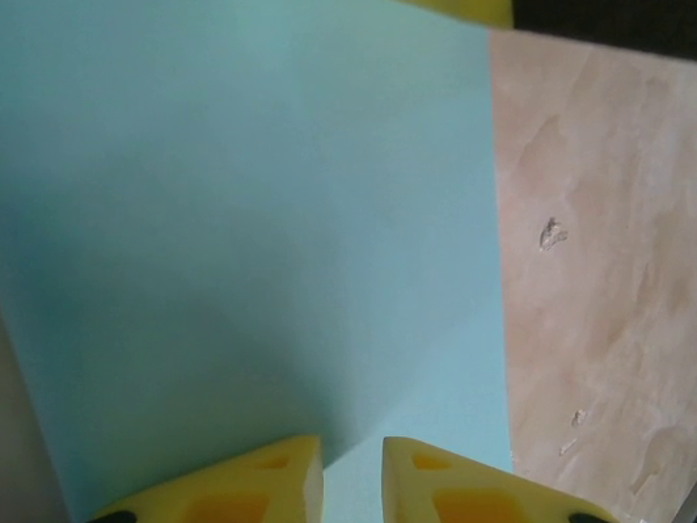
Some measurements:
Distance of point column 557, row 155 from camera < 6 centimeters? no
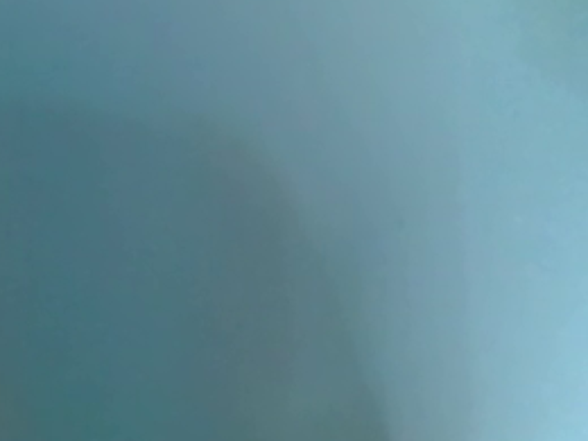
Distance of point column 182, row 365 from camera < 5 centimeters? no
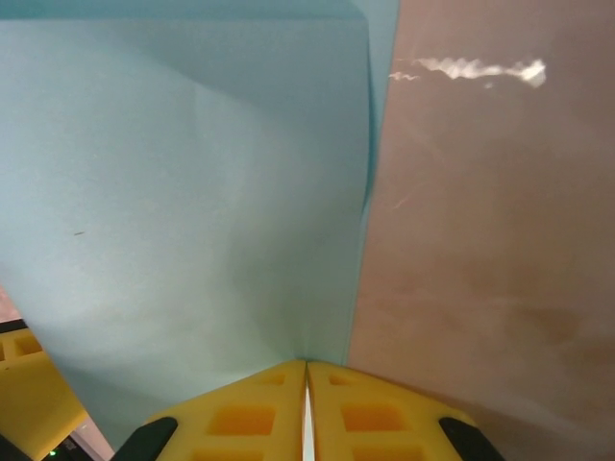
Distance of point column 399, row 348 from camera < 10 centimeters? yes
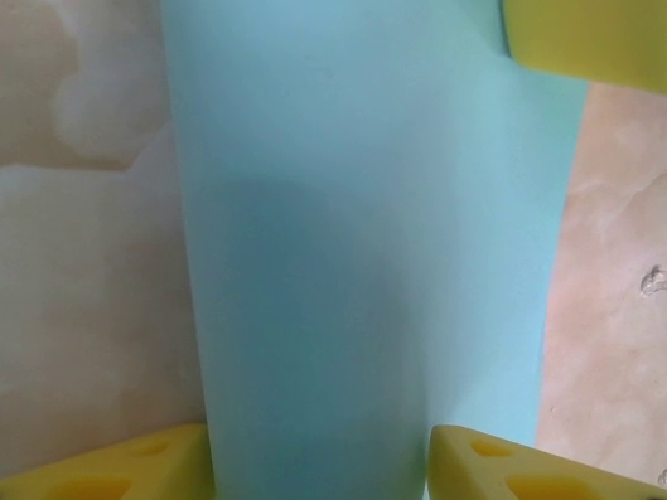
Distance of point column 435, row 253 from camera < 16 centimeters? yes
